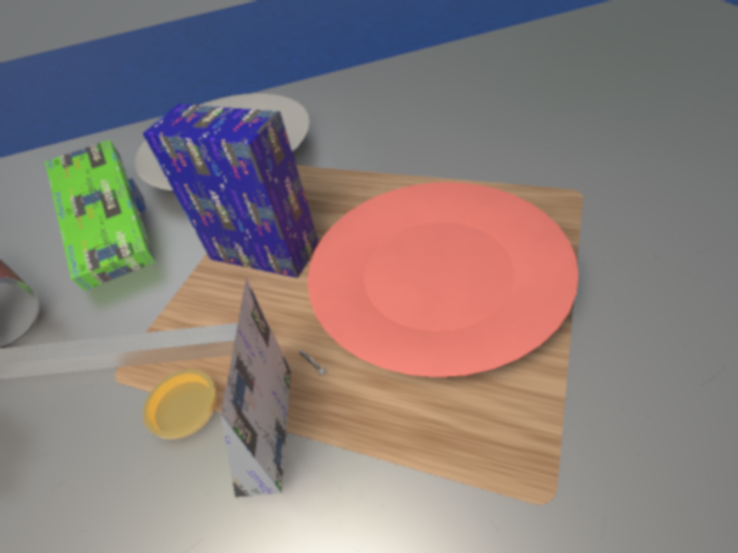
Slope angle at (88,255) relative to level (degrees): 15 degrees
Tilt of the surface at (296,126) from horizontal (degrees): 24 degrees
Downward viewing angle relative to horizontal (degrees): 46 degrees
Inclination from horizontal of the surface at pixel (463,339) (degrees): 17 degrees
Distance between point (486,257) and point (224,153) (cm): 24.4 centimetres
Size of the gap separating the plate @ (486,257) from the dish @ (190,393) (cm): 9.7 centimetres
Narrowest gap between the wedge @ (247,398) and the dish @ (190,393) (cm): 2.5 centimetres
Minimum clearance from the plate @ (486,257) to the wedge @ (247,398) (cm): 3.9 centimetres
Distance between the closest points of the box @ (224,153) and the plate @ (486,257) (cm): 0.9 centimetres
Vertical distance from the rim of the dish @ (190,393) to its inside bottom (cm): 0.9 centimetres
